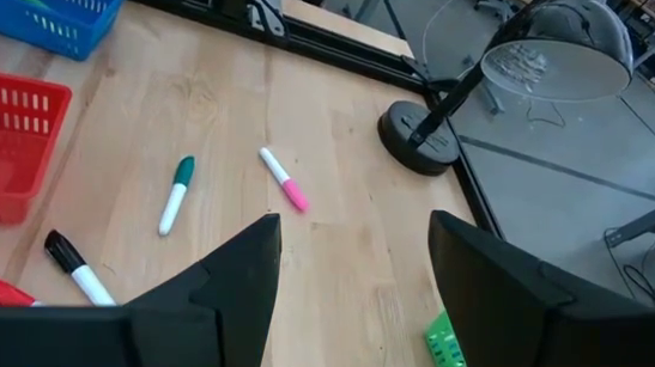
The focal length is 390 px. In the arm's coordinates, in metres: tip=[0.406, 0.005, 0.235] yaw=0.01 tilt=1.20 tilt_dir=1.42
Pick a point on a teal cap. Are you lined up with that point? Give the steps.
Teal cap: at (186, 166)
Where the gripper would land if lowered straight down: below the image
Offset right in the image ≈ -0.060 m
Offset up in the image ≈ 0.201 m
Image right, in the arm's axes = (cos(yaw), sin(yaw)) = (cos(0.01), sin(0.01)) = (1.000, 0.010)
Image up, in the arm's axes = (-sin(yaw), cos(yaw)) = (-0.010, 1.000)
Move = offset right × image right + offset up × image up = -0.060 × (1.000, 0.010) + 0.201 × (-0.010, 1.000) = (-0.062, 0.200) m
New position = tip + move = (0.406, 0.005) + (-0.062, 0.200) = (0.344, 0.205) m
Length of the move = √((-0.062)² + 0.200²) = 0.209 m
Lined up (within 0.02 m)? 0.209 ≥ 0.02, so no
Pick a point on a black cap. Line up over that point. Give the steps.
Black cap: at (58, 246)
Where the gripper would land if lowered straight down: below the image
Offset right in the image ≈ -0.128 m
Offset up in the image ≈ 0.094 m
Image right, in the arm's axes = (cos(yaw), sin(yaw)) = (cos(0.01), sin(0.01)) = (1.000, 0.010)
Image up, in the arm's axes = (-sin(yaw), cos(yaw)) = (-0.010, 1.000)
Move = offset right × image right + offset up × image up = -0.128 × (1.000, 0.010) + 0.094 × (-0.010, 1.000) = (-0.129, 0.093) m
New position = tip + move = (0.406, 0.005) + (-0.129, 0.093) = (0.277, 0.098) m
Length of the move = √((-0.129)² + 0.093²) = 0.159 m
Lined up already (within 0.02 m)? 0.159 ≥ 0.02, so no
